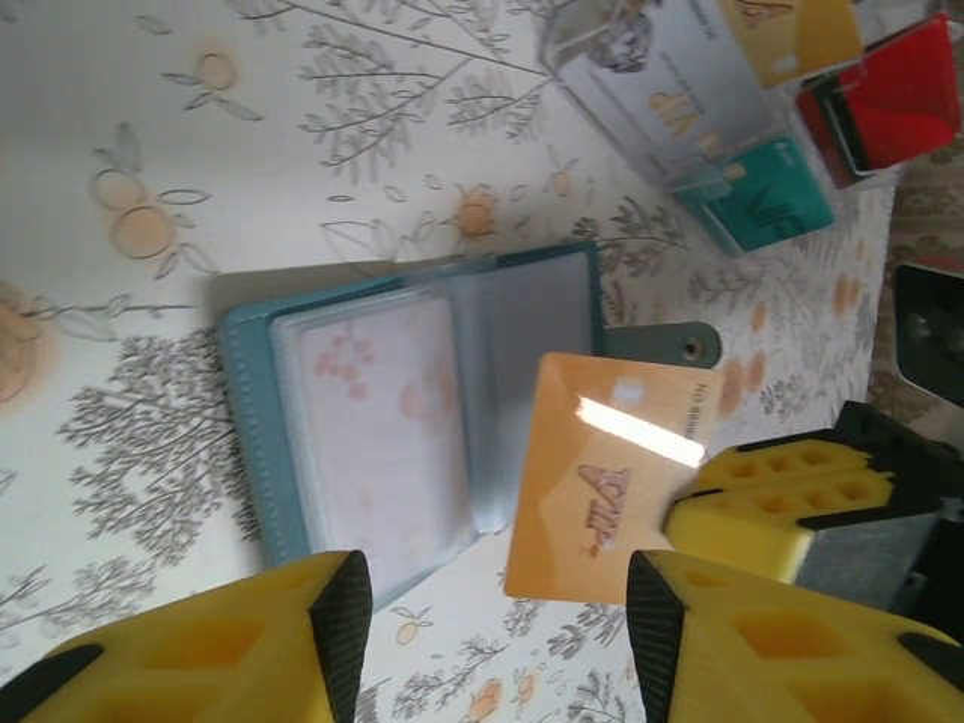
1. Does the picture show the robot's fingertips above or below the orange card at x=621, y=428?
below
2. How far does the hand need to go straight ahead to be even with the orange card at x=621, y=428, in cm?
7.8 cm
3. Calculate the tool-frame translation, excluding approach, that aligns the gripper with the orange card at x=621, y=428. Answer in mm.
right by 38 mm, then down by 21 mm
